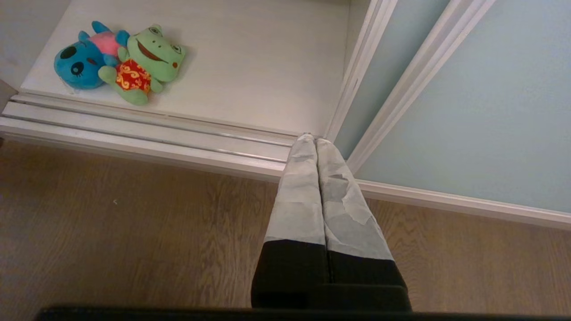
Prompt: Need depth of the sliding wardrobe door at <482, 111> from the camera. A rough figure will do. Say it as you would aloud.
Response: thirty-six centimetres

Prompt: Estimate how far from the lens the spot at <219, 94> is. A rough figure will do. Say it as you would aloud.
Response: seventy-five centimetres

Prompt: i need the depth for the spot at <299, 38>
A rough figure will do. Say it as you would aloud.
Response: eighty-two centimetres

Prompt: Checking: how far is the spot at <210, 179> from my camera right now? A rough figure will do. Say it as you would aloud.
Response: seventy-six centimetres

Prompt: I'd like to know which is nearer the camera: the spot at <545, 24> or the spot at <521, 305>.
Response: the spot at <545, 24>

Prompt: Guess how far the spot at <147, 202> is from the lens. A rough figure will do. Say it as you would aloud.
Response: seventy-two centimetres

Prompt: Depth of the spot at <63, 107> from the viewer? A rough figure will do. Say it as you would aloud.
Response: seventy-two centimetres

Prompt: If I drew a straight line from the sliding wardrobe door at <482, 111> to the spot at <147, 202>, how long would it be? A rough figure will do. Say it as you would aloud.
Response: seventy-three centimetres

